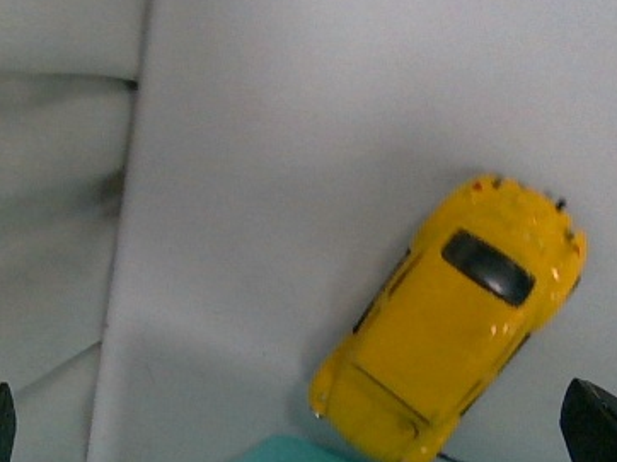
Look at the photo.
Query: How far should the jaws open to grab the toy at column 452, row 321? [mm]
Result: 40 millimetres.
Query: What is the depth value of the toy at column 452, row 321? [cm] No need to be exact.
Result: 19 centimetres.
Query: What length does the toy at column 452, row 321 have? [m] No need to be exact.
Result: 0.10 metres.
